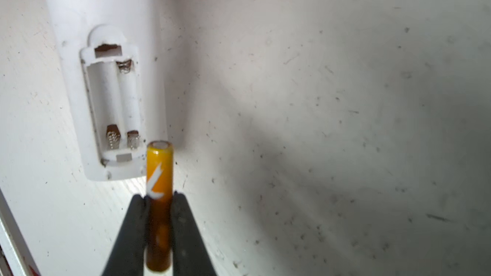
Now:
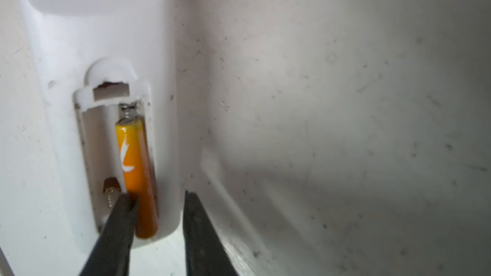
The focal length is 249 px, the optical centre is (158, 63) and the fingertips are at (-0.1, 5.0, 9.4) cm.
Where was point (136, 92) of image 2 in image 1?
[127, 52]
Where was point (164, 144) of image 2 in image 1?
[150, 96]
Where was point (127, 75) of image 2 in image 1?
[119, 39]
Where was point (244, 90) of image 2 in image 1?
[211, 63]
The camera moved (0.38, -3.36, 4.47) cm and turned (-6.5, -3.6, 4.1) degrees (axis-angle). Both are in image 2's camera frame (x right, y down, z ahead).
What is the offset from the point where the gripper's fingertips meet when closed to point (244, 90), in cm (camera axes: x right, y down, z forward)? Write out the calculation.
Match in image 1: (211, 63)
Lens distortion: small
Without the rotation = (211, 63) rotated by (6.5, 3.6, -4.1) degrees = (227, 30)
Shift in y = 30 - 90 = -60 px
Pixels from centre = 30 - 63 = -33 px
Depth = (focal length * move down - pixels from centre * move ahead) / shift = (249 * (-3.36) - (-33) * 4.47) / (-60) = (-836.64 - (-147.51)) / (-60) = -689.13 / (-60) = 11.5 cm
Right of the camera = (x - centre x) * depth / focal length = (244 - 158) * 11.5 / 249 = 4.0 cm
Down from the camera = (y - centre y) * depth / focal length = (90 - 63) * 11.5 / 249 = 1.2 cm
Offset = (right, down, depth) - fingertips = (4.0, 1.2, 11.5) - (-0.1, 5.0, 9.4) = (4.1, -3.8, 2.1) cm
Would closing now pinch that exact spot? no
